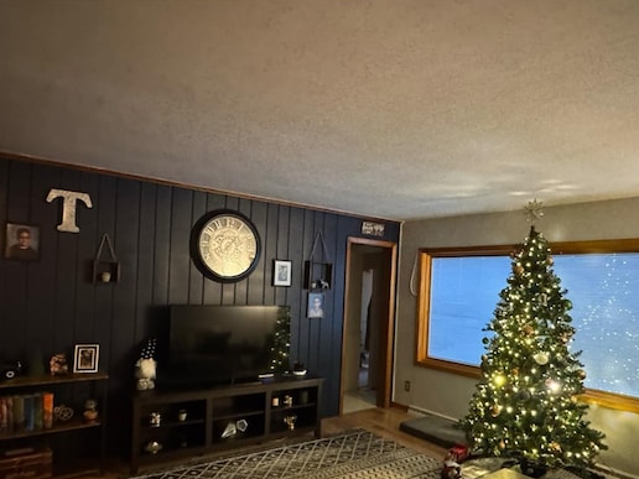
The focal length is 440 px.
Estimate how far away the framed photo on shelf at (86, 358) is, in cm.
349.6
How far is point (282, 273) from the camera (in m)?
4.62
